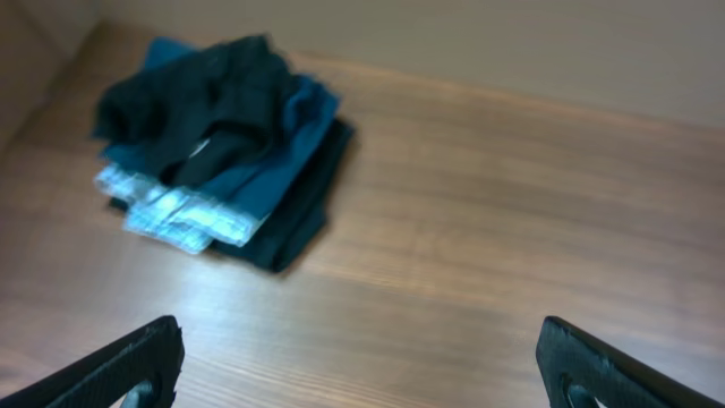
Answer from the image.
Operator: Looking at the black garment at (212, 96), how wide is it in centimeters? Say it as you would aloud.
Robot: Twenty-one centimetres
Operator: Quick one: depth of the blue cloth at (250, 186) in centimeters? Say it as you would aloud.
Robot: Forty-four centimetres
